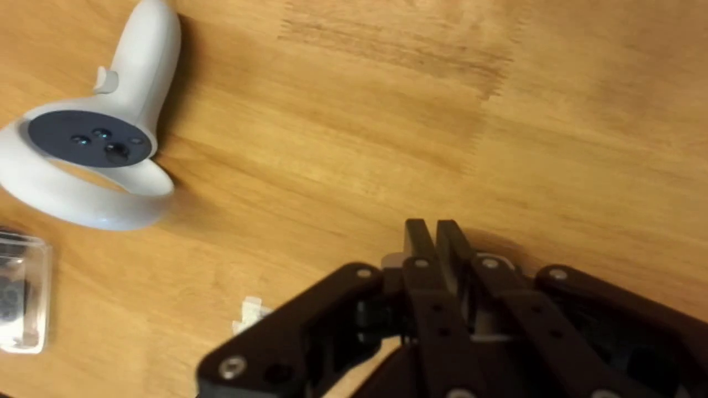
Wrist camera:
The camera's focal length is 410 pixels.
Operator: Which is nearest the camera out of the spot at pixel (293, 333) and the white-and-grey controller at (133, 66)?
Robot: spot at pixel (293, 333)
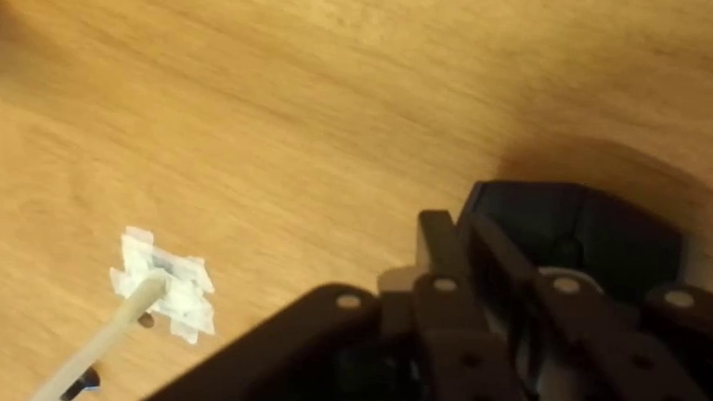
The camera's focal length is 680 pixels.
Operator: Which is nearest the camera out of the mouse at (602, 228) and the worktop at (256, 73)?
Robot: mouse
